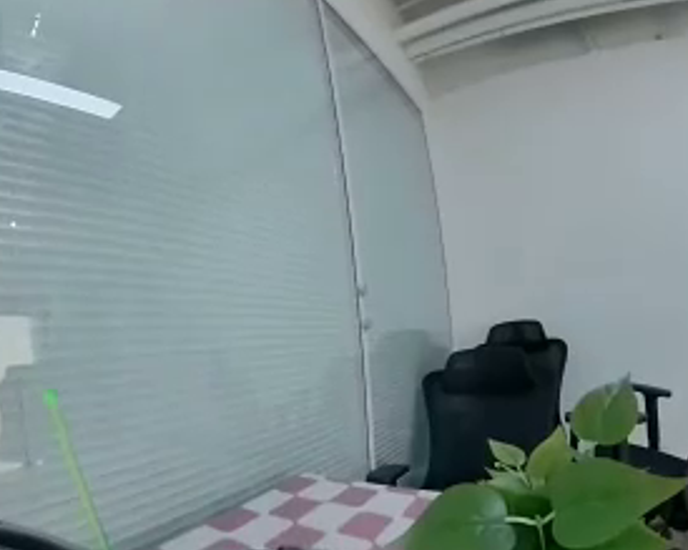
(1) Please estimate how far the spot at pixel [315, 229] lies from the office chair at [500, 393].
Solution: 35.4 inches
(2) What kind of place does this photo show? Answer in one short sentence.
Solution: It shows an indoor room, likely an office, with a frosted glass partition and a white wall.
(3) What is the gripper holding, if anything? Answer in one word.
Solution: Nothing
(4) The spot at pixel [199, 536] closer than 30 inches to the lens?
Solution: Yes
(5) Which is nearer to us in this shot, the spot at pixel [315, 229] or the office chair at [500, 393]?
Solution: The spot at pixel [315, 229]
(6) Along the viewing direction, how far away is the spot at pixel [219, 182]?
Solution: 29.4 inches
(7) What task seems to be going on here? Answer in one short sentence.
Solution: No clear task can be seen in this photo.
